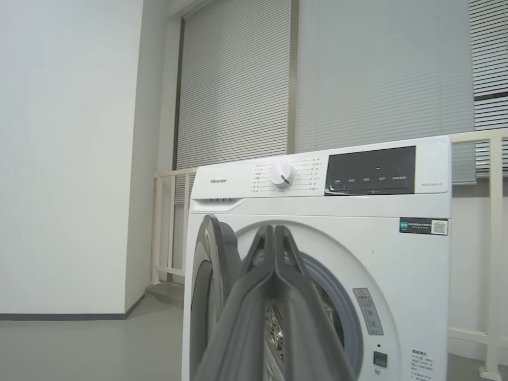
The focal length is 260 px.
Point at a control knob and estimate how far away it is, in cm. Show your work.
Location: (281, 174)
Edges: (274, 185), (291, 164)
Apparent size = sqrt((291 - 274)^2 + (185 - 164)^2) = 27 px
Real size ≈ 5.4 cm
Distance = focal length * real size / apparent size = 260 * 5.4 / 27 = 52.0 cm
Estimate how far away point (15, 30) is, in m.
1.396
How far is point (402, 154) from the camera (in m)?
0.413
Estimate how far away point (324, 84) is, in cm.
130.6
